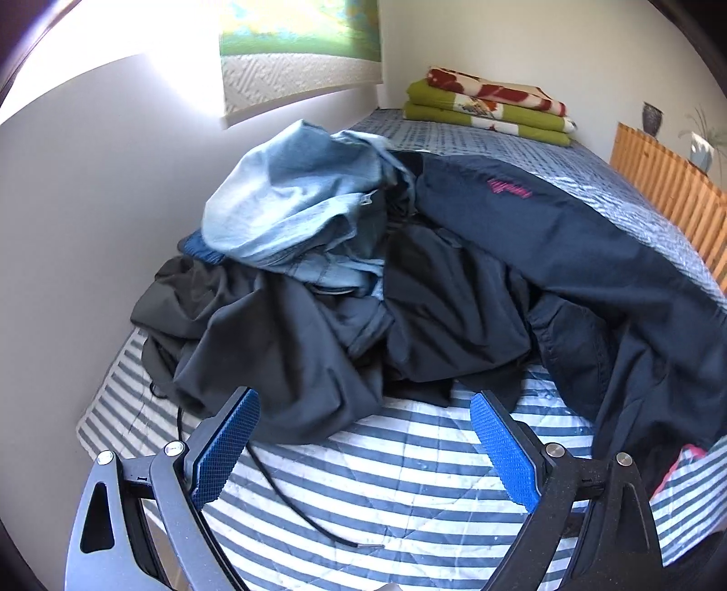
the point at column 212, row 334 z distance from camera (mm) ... 195
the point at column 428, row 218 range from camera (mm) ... 330
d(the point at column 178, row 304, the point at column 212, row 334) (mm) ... 80
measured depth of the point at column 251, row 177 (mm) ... 300
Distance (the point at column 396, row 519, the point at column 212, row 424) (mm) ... 182
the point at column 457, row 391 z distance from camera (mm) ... 252
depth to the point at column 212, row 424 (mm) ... 78
